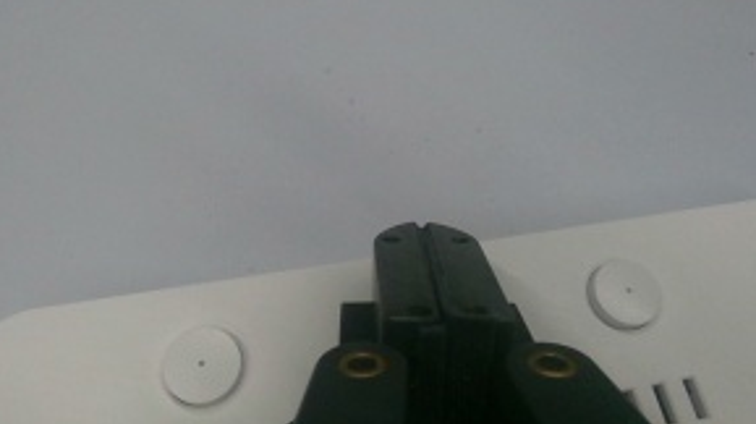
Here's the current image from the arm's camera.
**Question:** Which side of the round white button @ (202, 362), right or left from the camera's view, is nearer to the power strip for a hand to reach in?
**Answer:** Right

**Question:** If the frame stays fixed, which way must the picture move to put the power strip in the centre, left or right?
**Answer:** Left

